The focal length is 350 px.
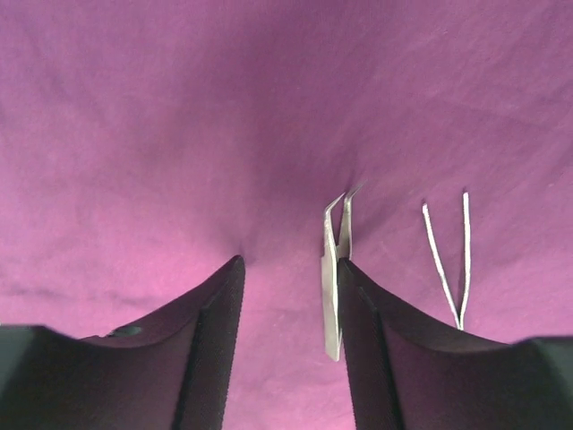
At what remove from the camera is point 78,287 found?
0.519 ft

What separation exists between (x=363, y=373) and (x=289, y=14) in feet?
0.32

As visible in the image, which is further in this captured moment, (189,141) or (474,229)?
(474,229)

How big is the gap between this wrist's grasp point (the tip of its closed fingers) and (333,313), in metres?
0.04

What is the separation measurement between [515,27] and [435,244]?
0.270 ft

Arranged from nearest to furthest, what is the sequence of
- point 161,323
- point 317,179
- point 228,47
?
point 161,323
point 228,47
point 317,179

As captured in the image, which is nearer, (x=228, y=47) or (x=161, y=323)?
(x=161, y=323)

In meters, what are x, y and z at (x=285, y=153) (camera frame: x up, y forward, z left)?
(0.022, 0.121, 0.003)

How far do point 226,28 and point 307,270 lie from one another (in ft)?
0.33

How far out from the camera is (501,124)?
115mm

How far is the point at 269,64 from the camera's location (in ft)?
0.34

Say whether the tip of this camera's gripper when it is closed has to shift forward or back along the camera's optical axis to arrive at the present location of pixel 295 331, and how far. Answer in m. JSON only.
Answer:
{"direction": "forward", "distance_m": 0.036}

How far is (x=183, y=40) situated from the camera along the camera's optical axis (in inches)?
3.85

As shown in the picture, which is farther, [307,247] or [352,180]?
[307,247]

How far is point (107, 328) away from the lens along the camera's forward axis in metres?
0.18

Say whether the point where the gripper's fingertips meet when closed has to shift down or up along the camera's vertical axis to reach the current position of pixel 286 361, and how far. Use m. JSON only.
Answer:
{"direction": "down", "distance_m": 0.063}

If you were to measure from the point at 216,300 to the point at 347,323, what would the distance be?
0.149 feet

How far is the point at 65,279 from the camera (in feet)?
0.51

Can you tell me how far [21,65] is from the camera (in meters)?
0.10

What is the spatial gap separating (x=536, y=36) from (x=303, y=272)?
0.12 metres

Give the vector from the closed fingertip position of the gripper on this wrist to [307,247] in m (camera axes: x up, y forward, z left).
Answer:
(0.008, -0.001, -0.007)

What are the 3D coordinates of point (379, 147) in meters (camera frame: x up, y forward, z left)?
(0.024, 0.120, -0.030)

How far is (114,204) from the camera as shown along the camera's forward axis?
0.13m

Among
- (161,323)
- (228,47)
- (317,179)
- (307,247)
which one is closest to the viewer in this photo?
(161,323)

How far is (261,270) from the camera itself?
15.6 centimetres

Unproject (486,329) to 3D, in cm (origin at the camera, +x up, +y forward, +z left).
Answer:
(-6.0, 18.6, -10.4)

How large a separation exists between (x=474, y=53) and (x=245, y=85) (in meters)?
0.07
